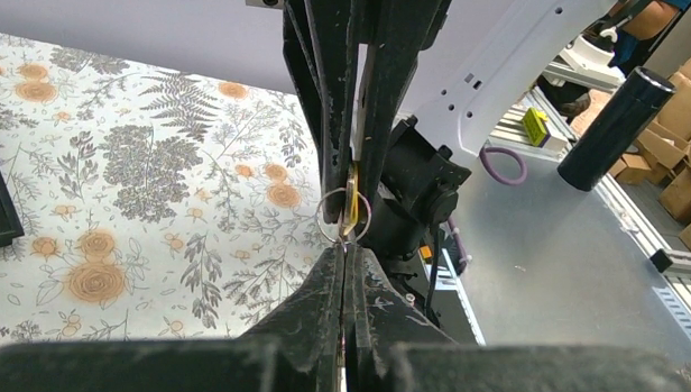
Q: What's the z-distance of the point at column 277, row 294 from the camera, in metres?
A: about 0.457 m
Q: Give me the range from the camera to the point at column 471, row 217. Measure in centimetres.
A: about 65.2 cm
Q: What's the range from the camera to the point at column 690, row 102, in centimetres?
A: about 310.8 cm
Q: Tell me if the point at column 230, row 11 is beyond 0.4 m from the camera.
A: yes
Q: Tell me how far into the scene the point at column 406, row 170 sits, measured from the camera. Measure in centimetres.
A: about 45.1 cm
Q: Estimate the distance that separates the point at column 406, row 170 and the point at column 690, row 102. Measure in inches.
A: about 138.6 in
